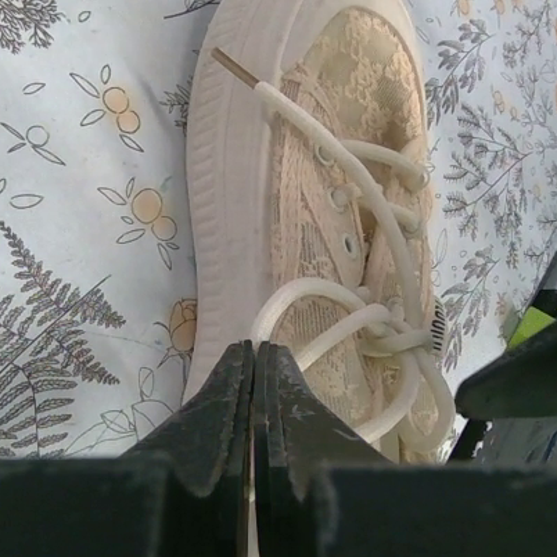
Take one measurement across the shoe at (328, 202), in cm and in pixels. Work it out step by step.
Real size: about 9.3 cm
Opposite edges: (190, 202), (431, 203)
Size in pixels = sqrt((431 - 190)^2 + (203 - 202)^2) = 241 px
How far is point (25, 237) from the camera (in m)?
0.18
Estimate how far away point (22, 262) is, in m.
0.18
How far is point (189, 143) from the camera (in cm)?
21.0
